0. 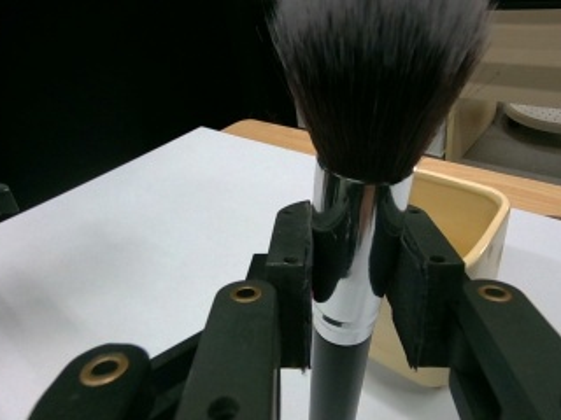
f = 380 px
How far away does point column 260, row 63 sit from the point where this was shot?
152.4 centimetres.
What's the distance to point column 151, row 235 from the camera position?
42.8 centimetres.
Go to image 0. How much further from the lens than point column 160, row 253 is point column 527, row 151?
111.8 centimetres.
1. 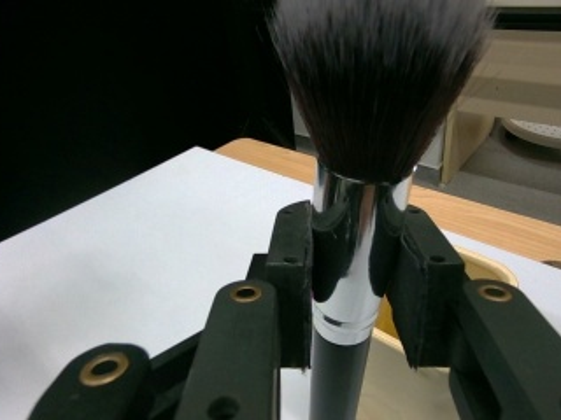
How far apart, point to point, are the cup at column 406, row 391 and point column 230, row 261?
25.5 centimetres.
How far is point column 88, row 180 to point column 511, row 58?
141.3 centimetres.
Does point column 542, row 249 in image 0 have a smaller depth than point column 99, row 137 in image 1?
Yes.
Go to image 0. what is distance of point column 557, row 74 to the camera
108.9 centimetres.
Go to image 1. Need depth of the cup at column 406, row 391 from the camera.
17.7 centimetres.
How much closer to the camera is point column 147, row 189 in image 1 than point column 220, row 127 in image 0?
109.5 centimetres.
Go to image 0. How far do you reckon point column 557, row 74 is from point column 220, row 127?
123.8 centimetres.
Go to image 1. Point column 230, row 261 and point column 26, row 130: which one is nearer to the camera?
Point column 230, row 261.
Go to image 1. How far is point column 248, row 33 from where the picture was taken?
142.6 centimetres.
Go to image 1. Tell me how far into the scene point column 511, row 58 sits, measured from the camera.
112.1 centimetres.
